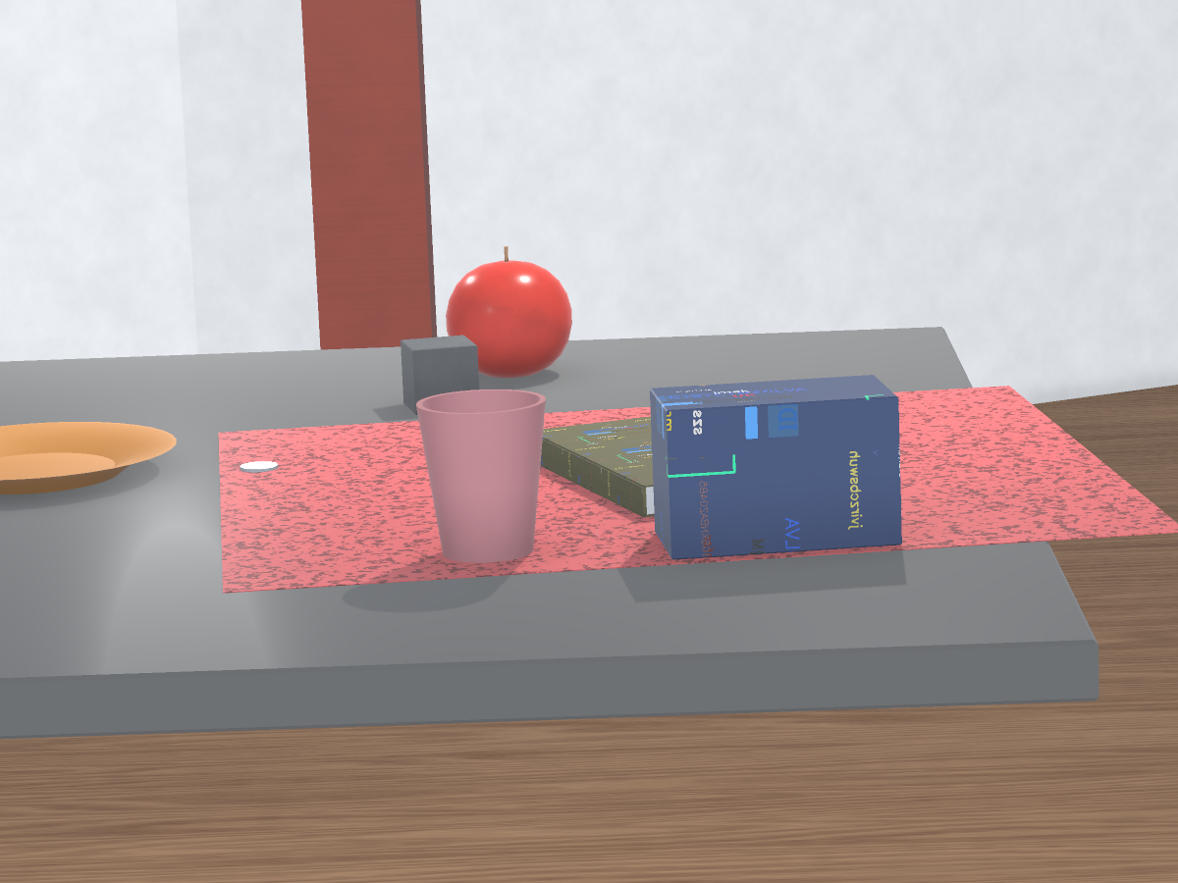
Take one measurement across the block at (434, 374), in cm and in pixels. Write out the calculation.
Physical size: about 4.8 cm
Edge pixels: (403, 377), (478, 371)
Size in pixels = sqrt((478 - 403)^2 + (377 - 371)^2) = 75 px
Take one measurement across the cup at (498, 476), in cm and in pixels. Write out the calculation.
Physical size: about 5.6 cm
Edge pixels: (429, 476), (538, 476)
Size in pixels = 538 - 429 = 109 px
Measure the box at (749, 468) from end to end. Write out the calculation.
Physical size: about 12.9 cm
Edge pixels: (652, 474), (899, 459)
Size in pixels = sqrt((899 - 652)^2 + (474 - 459)^2) = 247 px
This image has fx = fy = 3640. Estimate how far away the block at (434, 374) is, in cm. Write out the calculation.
Distance from the camera = focal length * physical size / size in pixels = 3640 * 4.8 / 75 = 233.0 cm
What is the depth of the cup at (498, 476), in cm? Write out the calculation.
Distance from the camera = focal length * physical size / size in pixels = 3640 * 5.6 / 109 = 187.0 cm
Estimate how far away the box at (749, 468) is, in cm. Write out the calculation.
Distance from the camera = focal length * physical size / size in pixels = 3640 * 12.9 / 247 = 190.1 cm
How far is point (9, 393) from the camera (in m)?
2.42
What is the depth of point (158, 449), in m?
2.14
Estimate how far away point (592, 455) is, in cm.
205.7
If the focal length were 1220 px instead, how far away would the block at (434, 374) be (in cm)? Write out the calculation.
Distance from the camera = focal length * physical size / size in pixels = 1220 * 4.8 / 75 = 78.1 cm
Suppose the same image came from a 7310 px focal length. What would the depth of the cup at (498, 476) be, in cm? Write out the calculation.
Distance from the camera = focal length * physical size / size in pixels = 7310 * 5.6 / 109 = 375.6 cm
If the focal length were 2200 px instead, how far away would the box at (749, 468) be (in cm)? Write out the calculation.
Distance from the camera = focal length * physical size / size in pixels = 2200 * 12.9 / 247 = 114.9 cm
